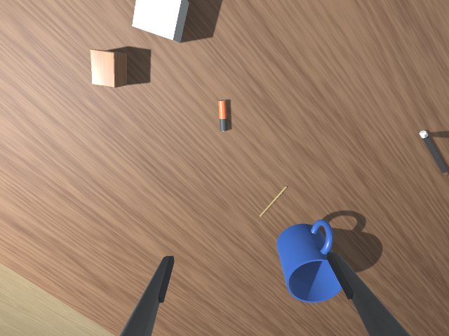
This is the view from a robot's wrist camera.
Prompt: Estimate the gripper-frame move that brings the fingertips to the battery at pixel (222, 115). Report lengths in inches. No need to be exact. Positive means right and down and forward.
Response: (-1, -1, 10)

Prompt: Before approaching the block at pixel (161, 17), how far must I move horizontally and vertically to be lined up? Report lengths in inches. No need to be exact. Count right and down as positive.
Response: (-3, -6)

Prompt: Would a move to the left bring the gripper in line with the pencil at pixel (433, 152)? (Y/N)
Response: N

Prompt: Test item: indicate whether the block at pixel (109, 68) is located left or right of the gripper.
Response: left

